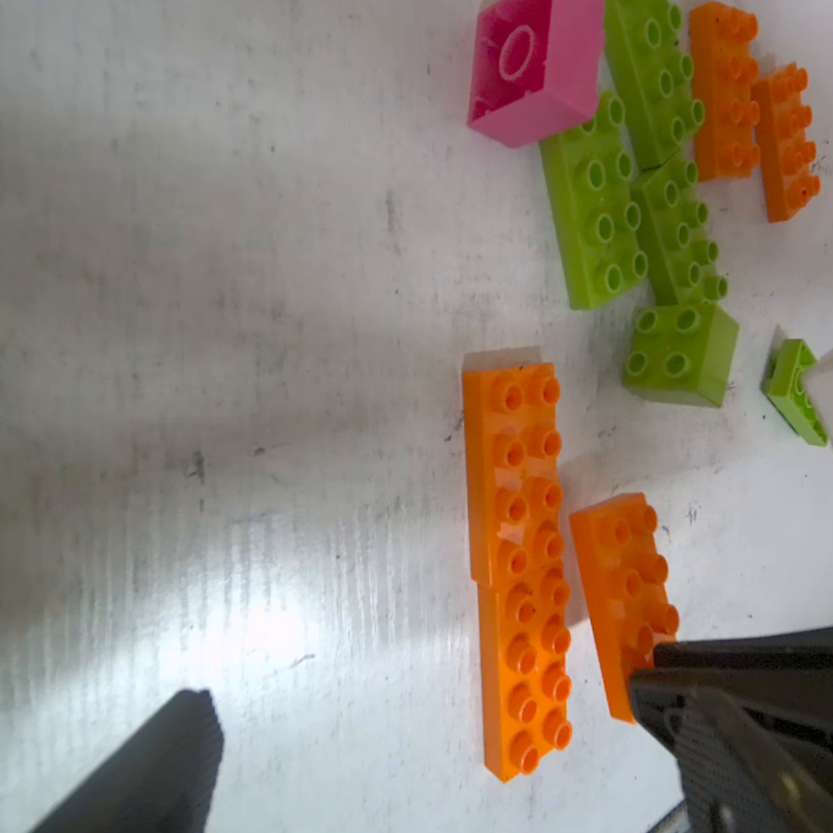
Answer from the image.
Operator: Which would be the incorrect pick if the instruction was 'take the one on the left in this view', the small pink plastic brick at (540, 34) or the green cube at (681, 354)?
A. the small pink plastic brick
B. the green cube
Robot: B
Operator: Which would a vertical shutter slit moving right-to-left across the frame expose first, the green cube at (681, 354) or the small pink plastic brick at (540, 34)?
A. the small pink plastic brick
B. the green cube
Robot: B
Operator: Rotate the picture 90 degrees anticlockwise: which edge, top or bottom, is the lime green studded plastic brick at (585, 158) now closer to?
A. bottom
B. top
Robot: B
